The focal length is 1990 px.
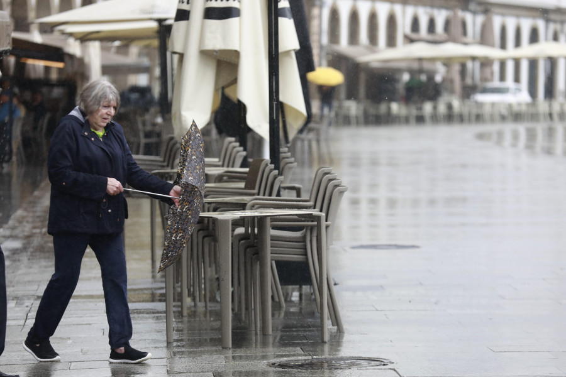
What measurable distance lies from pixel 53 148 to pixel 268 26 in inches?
176

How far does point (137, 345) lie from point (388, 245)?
26.3 feet

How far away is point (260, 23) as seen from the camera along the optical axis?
48.6 ft

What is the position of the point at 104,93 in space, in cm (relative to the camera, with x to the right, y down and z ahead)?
(-93, -50, 1037)

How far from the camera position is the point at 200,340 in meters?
11.7

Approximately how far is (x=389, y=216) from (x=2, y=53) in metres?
12.1

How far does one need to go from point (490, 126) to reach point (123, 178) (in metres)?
65.9

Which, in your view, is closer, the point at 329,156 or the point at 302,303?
the point at 302,303

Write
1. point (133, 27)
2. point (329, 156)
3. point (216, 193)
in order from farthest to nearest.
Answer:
point (329, 156) > point (133, 27) > point (216, 193)

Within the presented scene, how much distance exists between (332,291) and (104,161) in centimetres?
232

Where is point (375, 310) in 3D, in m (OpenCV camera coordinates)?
(0.62, 0.82, 13.40)

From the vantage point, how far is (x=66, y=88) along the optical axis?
39.3 m

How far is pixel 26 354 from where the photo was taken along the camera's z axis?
11.2 metres

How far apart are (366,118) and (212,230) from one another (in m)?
65.1

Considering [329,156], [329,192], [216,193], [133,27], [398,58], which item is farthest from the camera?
[398,58]

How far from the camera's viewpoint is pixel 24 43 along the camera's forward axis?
90.7ft

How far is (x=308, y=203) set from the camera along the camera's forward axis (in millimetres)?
12211

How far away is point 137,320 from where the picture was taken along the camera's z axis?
41.9 ft

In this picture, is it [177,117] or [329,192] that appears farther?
[177,117]

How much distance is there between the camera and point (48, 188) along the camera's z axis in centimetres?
2987

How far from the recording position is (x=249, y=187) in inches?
571

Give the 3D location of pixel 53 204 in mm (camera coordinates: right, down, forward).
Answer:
(-1198, 84, 10398)

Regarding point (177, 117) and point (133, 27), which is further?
point (133, 27)
